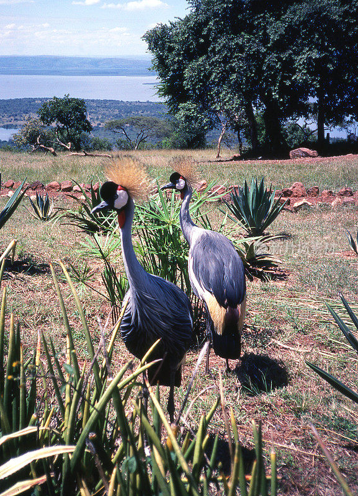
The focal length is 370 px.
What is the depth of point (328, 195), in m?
8.836
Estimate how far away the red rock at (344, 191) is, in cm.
887.5
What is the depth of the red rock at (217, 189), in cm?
900.8
